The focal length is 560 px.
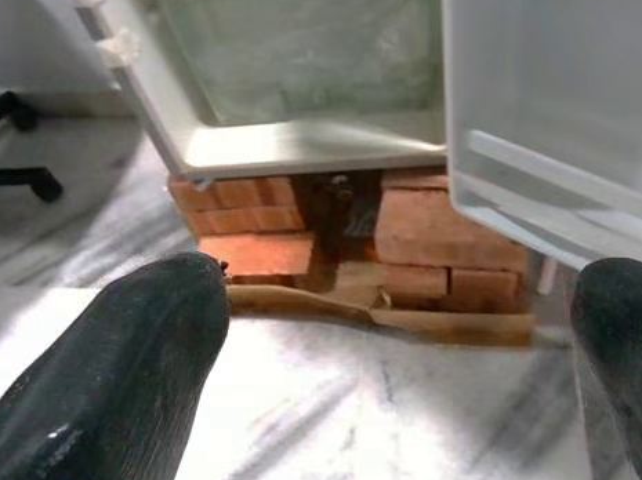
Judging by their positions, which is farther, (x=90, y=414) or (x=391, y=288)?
(x=391, y=288)

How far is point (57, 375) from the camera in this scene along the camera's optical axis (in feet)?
0.210

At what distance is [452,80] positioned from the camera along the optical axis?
0.504 meters

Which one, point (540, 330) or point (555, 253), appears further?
point (540, 330)

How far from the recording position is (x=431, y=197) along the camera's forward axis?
0.774 metres

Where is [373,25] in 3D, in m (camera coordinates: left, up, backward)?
(-0.067, 0.272, -0.711)

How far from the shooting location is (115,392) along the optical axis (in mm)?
64

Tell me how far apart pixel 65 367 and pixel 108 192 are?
121.6 centimetres

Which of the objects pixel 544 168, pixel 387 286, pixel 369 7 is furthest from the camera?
pixel 387 286

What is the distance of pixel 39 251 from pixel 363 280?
0.649 meters

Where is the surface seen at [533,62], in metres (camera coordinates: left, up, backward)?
(-0.176, 0.147, -0.452)

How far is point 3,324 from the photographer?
102.3cm

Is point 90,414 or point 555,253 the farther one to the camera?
point 555,253

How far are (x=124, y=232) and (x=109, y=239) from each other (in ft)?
0.101

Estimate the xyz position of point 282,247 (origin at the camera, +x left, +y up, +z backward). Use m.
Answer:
(0.062, -0.013, -0.926)

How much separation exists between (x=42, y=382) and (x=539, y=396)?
31.26 inches

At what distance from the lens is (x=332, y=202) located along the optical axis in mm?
995

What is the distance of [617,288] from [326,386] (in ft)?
2.532

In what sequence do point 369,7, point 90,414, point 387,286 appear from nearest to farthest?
point 90,414 → point 369,7 → point 387,286

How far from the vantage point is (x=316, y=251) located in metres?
0.931

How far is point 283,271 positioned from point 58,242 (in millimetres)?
512

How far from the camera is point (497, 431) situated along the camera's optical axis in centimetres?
73.6

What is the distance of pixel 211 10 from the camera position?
0.717 m
